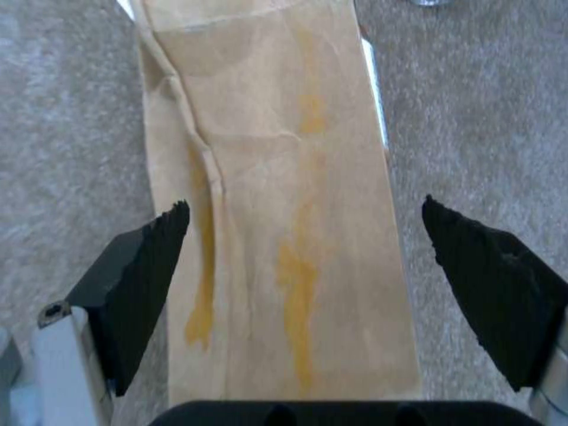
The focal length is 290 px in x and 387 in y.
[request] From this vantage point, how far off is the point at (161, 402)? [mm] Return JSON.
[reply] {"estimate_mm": 160}
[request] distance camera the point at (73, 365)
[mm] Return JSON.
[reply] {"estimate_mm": 60}
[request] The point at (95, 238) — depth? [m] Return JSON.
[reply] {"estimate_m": 0.16}
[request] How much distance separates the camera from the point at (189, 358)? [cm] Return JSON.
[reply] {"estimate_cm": 15}
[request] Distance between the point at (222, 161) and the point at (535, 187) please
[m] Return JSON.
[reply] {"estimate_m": 0.26}
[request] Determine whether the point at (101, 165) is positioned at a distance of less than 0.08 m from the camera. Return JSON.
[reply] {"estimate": false}
